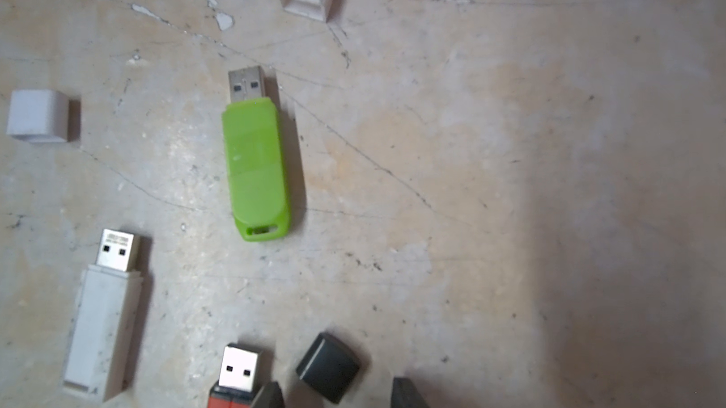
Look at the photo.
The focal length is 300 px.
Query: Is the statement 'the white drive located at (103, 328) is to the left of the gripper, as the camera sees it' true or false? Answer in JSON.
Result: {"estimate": "true"}
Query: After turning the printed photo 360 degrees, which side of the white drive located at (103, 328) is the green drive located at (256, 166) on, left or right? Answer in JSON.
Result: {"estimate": "right"}
